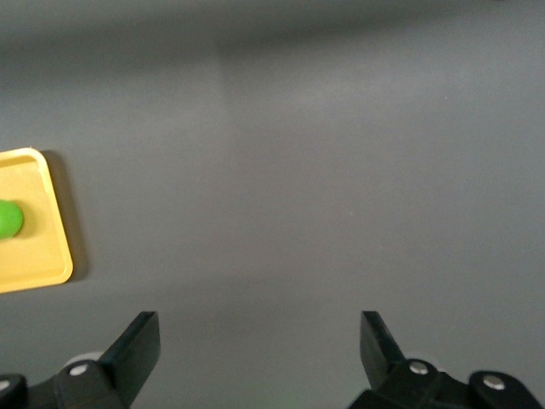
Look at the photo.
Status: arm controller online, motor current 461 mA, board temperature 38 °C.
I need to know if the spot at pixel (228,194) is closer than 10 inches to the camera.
No.
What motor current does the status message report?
The reported motor current is 461 mA.
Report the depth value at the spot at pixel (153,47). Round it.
Approximately 25 inches.
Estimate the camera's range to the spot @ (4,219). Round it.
Approximately 25 inches.
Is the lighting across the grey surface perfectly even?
No, some parts of the surface are brighter and others are in shadow.
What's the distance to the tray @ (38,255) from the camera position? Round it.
Approximately 27 inches.
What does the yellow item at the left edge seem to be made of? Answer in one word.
Plastic
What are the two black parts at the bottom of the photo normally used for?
Gripping and holding objects
